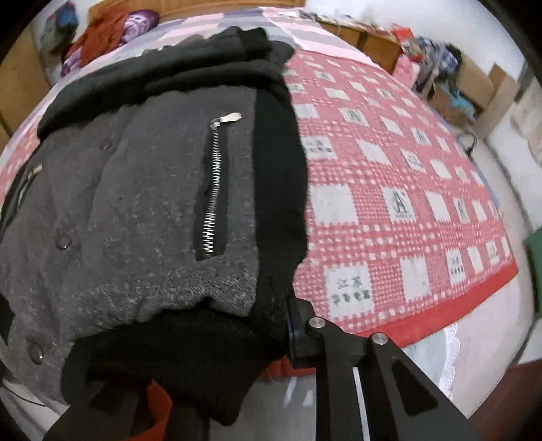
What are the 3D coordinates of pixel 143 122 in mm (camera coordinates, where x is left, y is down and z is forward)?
(136, -119, 182)

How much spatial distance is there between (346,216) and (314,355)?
13.0 cm

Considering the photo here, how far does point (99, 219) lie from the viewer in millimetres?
121

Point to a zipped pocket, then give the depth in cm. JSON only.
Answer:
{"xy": [213, 190], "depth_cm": 14.2}

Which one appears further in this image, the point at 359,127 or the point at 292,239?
the point at 359,127

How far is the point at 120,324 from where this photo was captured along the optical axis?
3.48 inches

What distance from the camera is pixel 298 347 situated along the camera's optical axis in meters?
0.07

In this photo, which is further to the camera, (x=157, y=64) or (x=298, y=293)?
(x=157, y=64)

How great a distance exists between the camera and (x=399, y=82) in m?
0.44

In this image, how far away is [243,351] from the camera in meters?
0.09

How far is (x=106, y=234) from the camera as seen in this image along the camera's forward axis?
11.6 centimetres

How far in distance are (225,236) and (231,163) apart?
6.2 centimetres

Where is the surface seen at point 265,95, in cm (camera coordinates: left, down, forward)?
(0.0, -15.6, 20.8)

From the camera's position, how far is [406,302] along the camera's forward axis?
0.14 metres

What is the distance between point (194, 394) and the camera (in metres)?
0.08

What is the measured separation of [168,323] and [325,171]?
7.25 inches

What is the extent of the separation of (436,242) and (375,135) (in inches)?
6.37

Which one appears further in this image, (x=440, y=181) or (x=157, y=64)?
(x=440, y=181)
